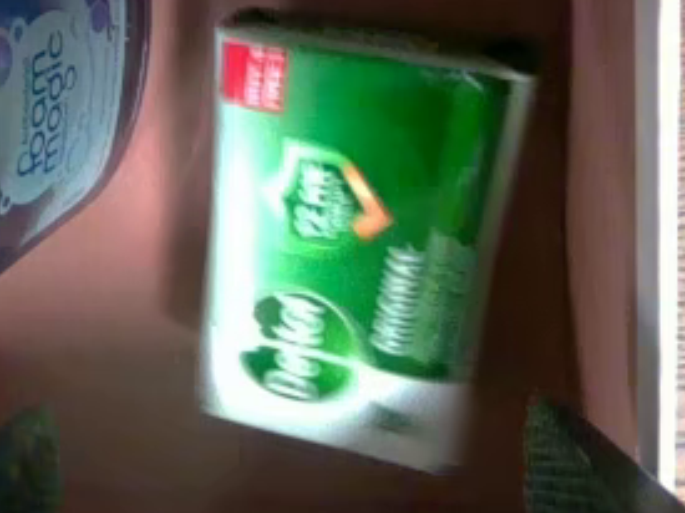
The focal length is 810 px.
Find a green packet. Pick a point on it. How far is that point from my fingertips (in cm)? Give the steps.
Where the fingertips would meet: pixel (270, 450), depth ~ 9.5 cm
Green packet: pixel (369, 118), depth ~ 13.8 cm
Forward = object depth - fingertip depth = 13.8 - 9.5 = 4.3 cm
Right of the fingertips ~ 1.7 cm
Down from the fingertips ~ -4.1 cm
Total distance = sqrt(forward**2 + right**2 + down**2) = sqrt(4.3**2 + 1.7**2 + (-4.1)**2) = 6.2 cm
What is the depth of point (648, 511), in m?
0.07
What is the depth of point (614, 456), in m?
0.08
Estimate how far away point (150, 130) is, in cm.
18.8
